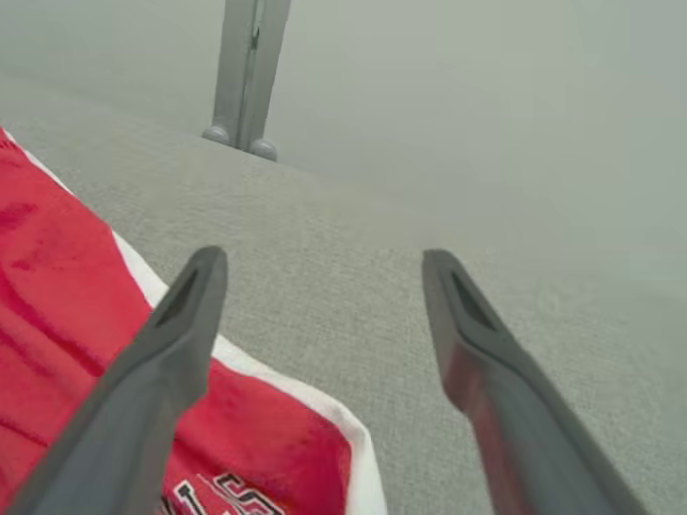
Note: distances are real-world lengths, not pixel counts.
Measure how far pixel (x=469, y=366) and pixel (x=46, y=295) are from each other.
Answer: 16.9 centimeters
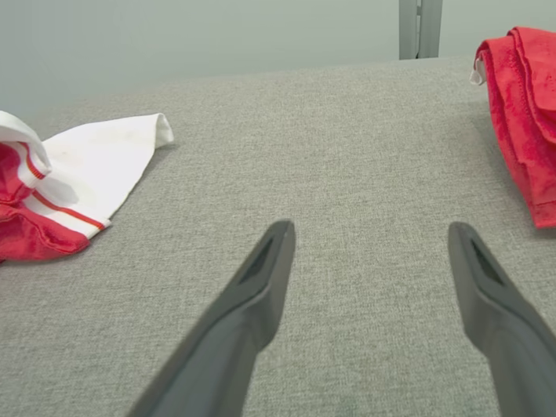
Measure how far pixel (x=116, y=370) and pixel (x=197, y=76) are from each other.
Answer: 64.2 centimeters
